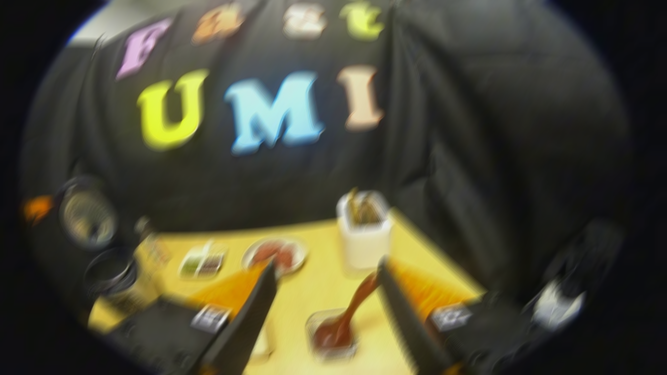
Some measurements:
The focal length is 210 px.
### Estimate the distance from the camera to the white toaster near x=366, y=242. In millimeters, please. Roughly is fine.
Close to 468 mm.

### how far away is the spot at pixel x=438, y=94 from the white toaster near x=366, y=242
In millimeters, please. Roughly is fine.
approx 909 mm

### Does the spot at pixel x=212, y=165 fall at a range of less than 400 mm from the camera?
no

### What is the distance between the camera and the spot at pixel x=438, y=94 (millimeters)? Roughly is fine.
Approximately 859 mm.

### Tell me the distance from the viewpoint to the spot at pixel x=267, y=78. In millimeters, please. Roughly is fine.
Roughly 750 mm.

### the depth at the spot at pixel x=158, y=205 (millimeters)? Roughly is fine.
It's about 705 mm away.

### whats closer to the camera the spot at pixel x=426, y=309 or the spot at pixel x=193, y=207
That's the spot at pixel x=426, y=309.

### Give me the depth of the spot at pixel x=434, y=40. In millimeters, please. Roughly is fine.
739 mm, roughly.

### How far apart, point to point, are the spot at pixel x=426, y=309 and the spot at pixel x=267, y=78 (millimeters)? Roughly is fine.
Around 960 mm, point to point.

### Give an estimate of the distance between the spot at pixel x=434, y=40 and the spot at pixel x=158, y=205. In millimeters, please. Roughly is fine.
~1693 mm

